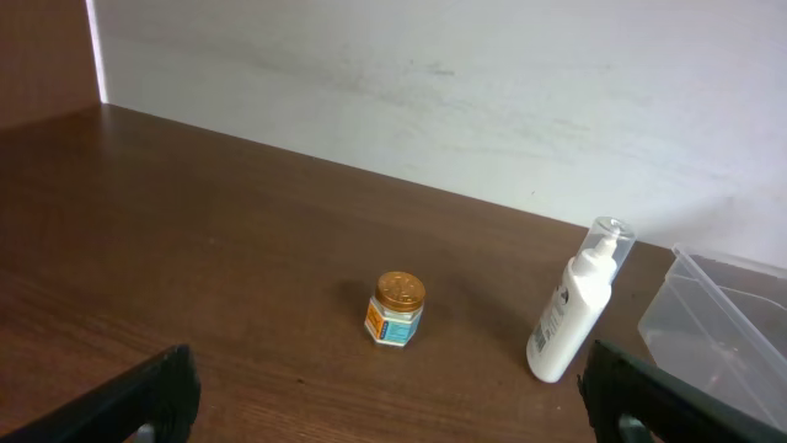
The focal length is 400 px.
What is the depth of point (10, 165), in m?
0.446
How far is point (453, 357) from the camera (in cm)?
33.0
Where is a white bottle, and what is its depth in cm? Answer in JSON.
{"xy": [581, 297], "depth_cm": 28.1}
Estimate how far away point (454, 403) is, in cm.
29.1
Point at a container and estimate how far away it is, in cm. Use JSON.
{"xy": [715, 320], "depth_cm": 30.7}
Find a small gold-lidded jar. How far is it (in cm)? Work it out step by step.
Pixel: (395, 309)
Edges: (384, 343), (406, 274)
Apparent span = √((406 - 384)² + (343 - 274)²) = 72 px
Actual span ≈ 5.7 cm
Depth = focal length × actual span / apparent span = 400 × 5.7 / 72 = 31.7 cm
